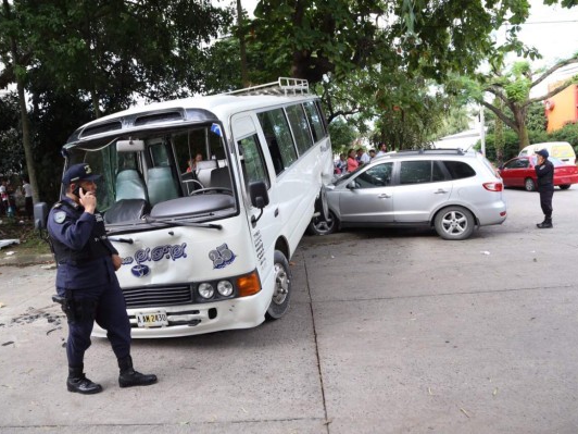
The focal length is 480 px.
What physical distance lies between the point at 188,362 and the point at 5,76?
423 inches

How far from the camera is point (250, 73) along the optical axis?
13.7 m

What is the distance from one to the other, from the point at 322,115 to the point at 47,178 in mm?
10001

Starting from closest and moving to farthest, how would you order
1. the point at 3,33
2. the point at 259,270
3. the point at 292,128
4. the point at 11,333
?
1. the point at 259,270
2. the point at 11,333
3. the point at 292,128
4. the point at 3,33

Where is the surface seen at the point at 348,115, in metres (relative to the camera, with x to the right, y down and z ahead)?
(3.17, -5.42, 26.08)

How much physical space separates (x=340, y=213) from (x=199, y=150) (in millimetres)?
5064

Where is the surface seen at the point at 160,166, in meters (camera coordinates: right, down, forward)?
(-1.36, -0.53, 5.10)

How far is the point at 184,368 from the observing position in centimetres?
435

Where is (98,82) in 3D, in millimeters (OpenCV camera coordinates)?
(-4441, -3138, 11173)

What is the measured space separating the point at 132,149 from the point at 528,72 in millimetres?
26818

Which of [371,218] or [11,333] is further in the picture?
[371,218]

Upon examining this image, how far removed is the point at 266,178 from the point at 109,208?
1664 millimetres

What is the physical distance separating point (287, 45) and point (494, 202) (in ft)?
16.8

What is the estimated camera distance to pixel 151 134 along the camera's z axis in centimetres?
471

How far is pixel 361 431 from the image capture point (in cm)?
323

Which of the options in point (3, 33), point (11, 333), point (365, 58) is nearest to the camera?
point (11, 333)

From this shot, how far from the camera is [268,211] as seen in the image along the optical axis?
5.05 metres

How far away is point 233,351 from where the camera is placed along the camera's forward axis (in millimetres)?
4647

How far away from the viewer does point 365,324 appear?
5.11m

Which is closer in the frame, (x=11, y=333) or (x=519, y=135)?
(x=11, y=333)

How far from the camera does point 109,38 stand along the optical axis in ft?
39.5

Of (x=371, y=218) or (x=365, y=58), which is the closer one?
(x=371, y=218)

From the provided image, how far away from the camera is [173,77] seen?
50.5 feet
